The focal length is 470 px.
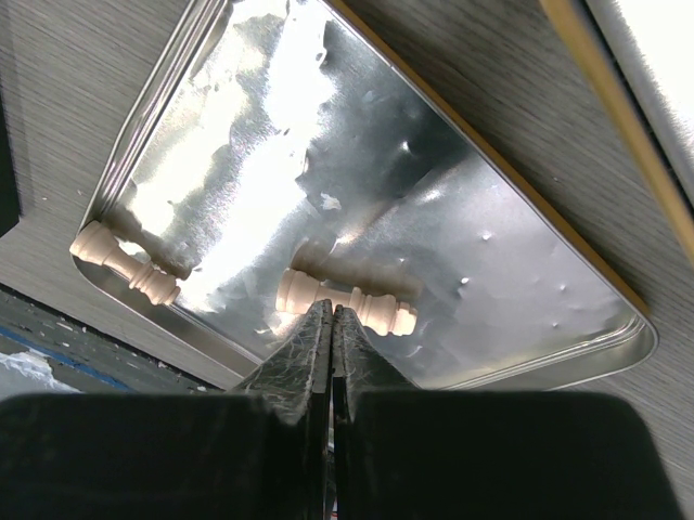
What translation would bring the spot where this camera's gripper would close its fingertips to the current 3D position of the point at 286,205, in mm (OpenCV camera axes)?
(-17, -37, 22)

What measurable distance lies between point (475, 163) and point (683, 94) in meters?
0.051

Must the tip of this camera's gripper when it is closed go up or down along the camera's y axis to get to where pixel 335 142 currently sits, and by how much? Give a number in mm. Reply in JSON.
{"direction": "up", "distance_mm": 54}

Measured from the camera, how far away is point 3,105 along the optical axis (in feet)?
0.568

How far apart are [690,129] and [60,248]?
261mm

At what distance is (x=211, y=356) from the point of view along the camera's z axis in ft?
0.837

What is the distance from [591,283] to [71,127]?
0.196 m

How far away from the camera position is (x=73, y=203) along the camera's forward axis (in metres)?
0.205

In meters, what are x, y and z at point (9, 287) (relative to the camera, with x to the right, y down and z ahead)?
(-0.212, 0.017, 0.288)

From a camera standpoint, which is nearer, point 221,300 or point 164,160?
point 164,160

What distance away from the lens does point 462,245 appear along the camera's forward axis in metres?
0.164

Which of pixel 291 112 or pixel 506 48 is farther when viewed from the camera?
pixel 291 112

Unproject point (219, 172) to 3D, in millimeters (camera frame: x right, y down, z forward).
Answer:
(-46, -31, 168)

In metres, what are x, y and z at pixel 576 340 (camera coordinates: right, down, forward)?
(0.090, 0.032, 0.185)

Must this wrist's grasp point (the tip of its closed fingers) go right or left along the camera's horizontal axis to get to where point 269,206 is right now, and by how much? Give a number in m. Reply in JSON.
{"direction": "left", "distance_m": 0.024}

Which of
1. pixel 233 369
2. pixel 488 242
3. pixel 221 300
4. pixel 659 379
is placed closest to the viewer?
pixel 488 242

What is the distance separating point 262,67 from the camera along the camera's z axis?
13.4 centimetres

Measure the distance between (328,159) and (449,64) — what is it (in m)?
0.048

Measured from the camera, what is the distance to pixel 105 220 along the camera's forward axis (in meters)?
0.205

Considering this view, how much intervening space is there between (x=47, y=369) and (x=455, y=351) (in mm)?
320

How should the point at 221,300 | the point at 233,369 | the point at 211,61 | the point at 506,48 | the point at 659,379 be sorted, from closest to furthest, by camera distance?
the point at 506,48 < the point at 211,61 < the point at 659,379 < the point at 221,300 < the point at 233,369

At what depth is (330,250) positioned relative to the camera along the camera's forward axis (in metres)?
0.183

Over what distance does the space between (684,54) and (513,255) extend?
0.243ft

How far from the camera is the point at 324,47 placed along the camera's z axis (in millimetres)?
125

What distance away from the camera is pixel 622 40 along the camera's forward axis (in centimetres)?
10.6

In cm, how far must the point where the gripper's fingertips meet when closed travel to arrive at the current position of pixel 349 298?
3.9

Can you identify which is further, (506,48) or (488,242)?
(488,242)
